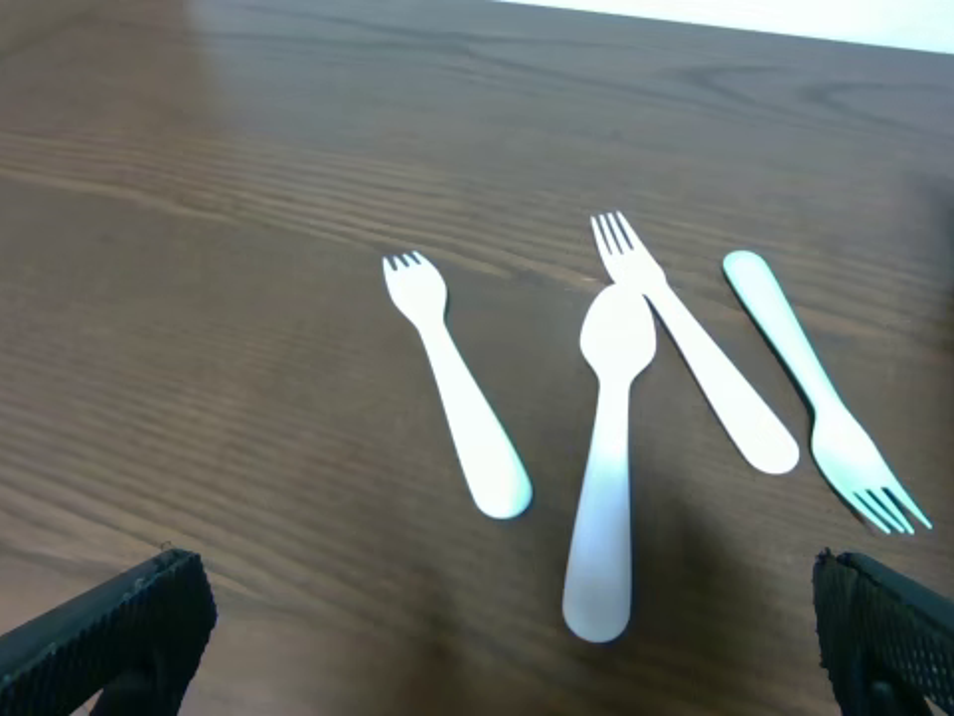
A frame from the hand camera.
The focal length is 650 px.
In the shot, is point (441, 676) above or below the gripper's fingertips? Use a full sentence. In the shot, point (441, 676) is below the gripper's fingertips.
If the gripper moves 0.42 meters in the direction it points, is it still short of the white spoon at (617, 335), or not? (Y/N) N
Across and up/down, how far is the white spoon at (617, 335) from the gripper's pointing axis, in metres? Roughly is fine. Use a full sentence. In the gripper's own frame, pointing the fingers straight at the white spoon at (617, 335) calls for a shift of 0.05 meters right and 0.05 meters down.
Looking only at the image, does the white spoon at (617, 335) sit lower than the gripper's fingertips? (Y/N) N.
